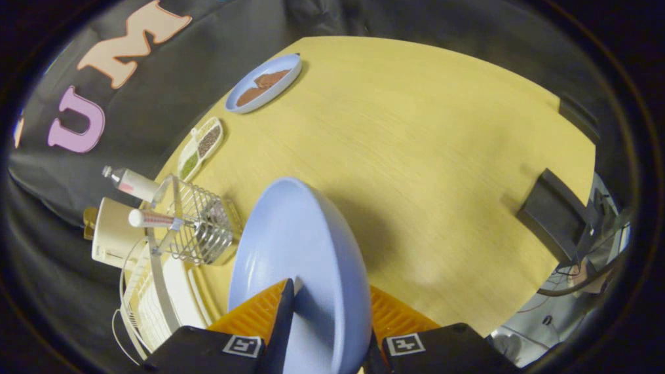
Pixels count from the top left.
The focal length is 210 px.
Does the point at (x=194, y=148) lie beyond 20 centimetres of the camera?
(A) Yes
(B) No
A
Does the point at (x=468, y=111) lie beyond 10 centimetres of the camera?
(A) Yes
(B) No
A
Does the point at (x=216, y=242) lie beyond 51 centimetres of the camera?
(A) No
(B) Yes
A
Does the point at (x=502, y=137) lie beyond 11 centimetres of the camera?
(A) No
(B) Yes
B
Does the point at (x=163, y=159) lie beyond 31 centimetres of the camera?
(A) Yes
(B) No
A
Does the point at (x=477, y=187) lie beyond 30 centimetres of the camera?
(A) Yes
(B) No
B
